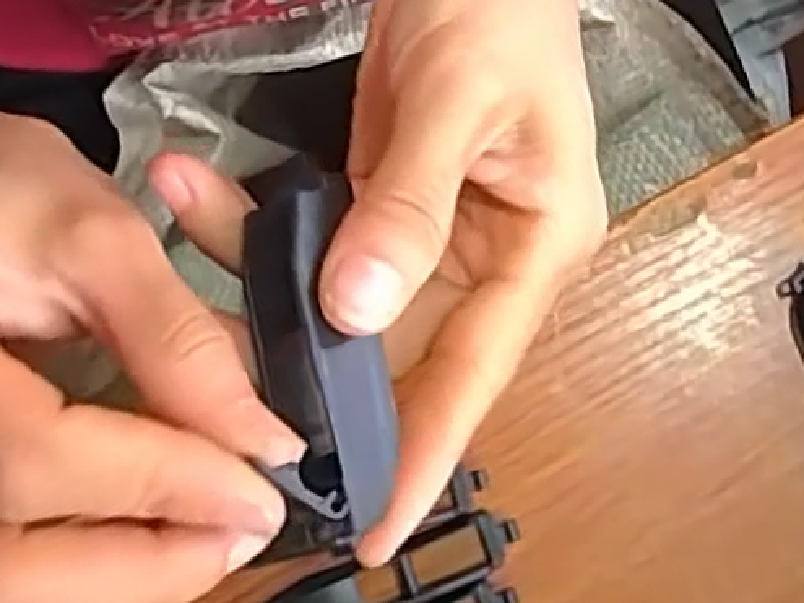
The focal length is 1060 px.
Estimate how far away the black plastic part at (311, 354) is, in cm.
20.4
